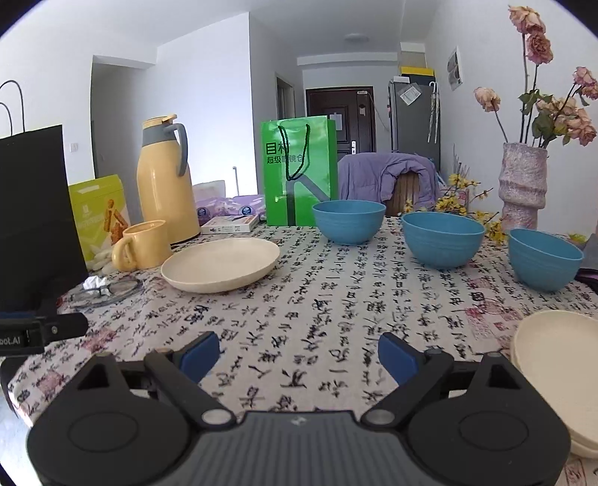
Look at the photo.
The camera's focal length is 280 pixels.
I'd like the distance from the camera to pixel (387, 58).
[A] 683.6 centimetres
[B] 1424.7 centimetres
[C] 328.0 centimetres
[C] 328.0 centimetres
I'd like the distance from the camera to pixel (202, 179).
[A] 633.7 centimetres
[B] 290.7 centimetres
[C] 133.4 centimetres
[B] 290.7 centimetres
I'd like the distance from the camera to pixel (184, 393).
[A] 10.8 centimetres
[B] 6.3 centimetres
[B] 6.3 centimetres
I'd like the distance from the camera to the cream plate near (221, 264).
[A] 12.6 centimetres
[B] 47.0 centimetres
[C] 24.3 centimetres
[B] 47.0 centimetres
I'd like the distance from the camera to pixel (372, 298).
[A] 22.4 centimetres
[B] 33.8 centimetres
[B] 33.8 centimetres
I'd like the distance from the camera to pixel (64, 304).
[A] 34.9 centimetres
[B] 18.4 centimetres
[A] 34.9 centimetres
